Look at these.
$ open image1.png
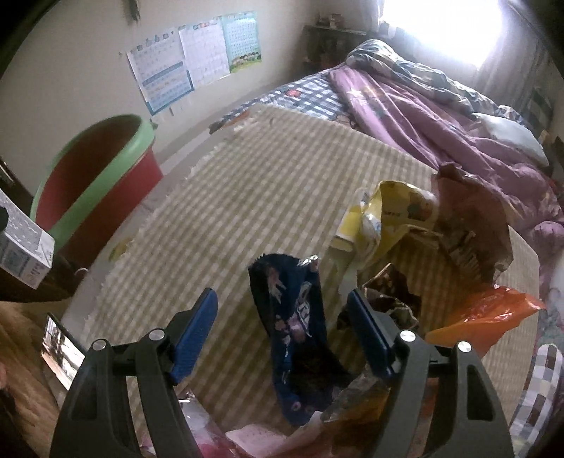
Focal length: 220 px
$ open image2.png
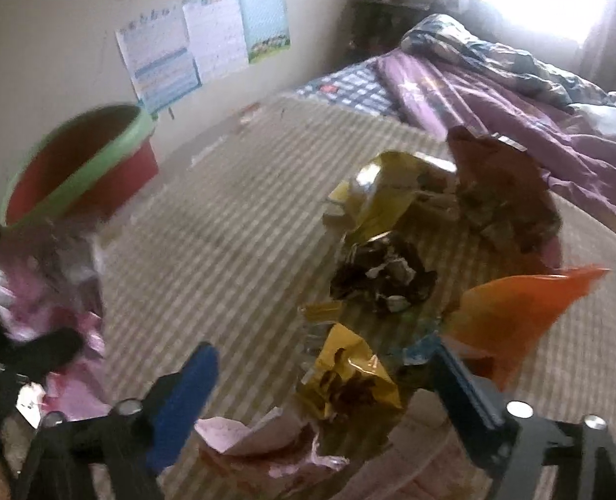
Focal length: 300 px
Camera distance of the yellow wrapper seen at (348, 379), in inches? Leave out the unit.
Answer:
5
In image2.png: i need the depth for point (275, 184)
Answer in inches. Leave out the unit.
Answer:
11
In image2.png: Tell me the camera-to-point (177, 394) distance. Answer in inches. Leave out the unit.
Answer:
3
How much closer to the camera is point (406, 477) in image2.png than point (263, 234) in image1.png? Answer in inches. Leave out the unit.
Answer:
4
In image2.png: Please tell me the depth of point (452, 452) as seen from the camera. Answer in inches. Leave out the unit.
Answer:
4
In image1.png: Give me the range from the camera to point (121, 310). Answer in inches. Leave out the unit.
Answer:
6
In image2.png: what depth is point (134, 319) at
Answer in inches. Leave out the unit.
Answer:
8
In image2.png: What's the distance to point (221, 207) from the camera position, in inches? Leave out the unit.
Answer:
10
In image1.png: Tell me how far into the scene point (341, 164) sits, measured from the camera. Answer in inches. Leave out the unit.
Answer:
9
